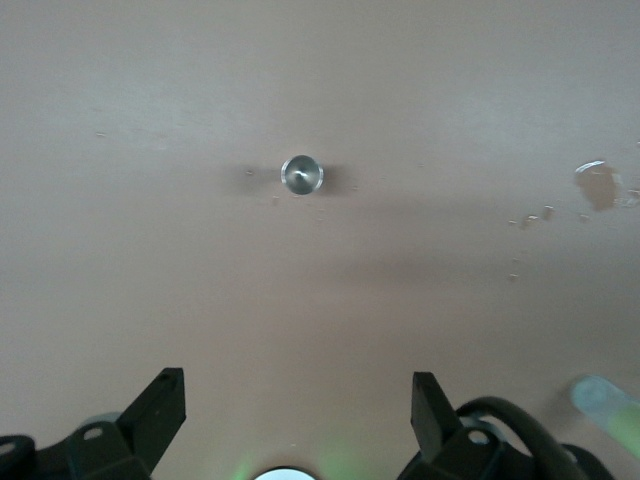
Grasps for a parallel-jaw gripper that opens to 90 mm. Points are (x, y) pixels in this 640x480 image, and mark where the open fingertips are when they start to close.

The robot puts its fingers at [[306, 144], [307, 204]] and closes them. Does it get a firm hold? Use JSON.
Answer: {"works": true}

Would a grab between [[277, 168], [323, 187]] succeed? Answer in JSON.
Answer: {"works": true}

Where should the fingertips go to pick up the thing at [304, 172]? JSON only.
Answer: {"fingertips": [[277, 185], [326, 164]]}

